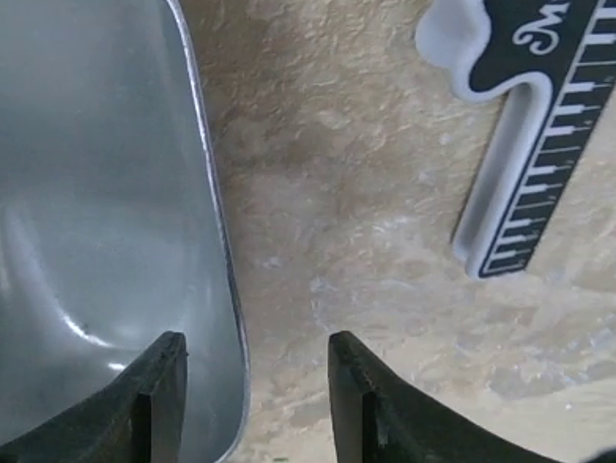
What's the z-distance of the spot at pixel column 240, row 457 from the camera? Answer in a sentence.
From the viewpoint of this photo, the spot at pixel column 240, row 457 is 23.1 cm away.
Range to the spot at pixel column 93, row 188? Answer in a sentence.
Looking through the camera, the spot at pixel column 93, row 188 is about 15.1 cm away.
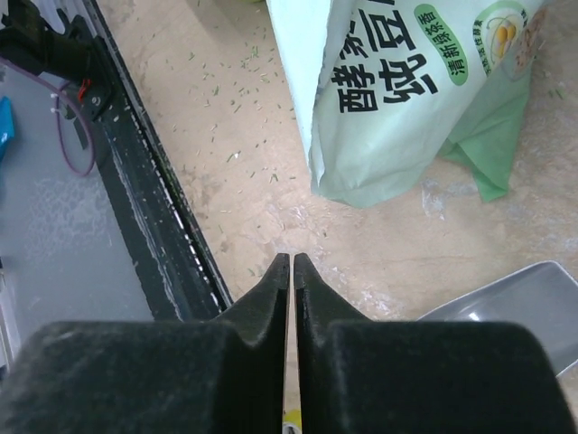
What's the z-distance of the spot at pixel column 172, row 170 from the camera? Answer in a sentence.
From the viewpoint of this photo, the spot at pixel column 172, row 170 is 48.0 cm away.
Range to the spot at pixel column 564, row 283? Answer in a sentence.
Looking through the camera, the spot at pixel column 564, row 283 is about 22.6 cm away.
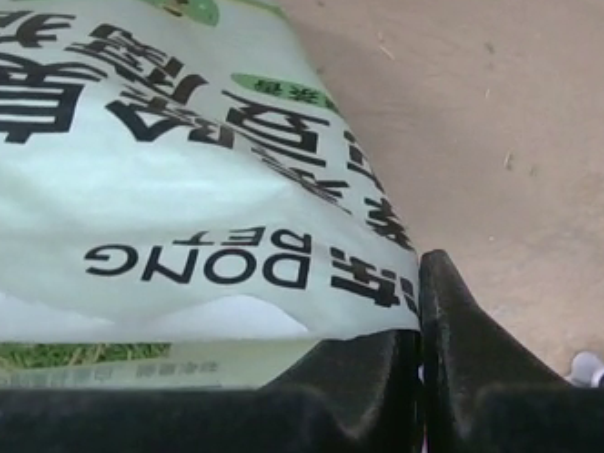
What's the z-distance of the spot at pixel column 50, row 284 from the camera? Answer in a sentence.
From the viewpoint of this photo, the spot at pixel column 50, row 284 is 11.2 cm away.
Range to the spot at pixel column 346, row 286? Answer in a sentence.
Looking through the camera, the spot at pixel column 346, row 286 is about 10.6 cm away.
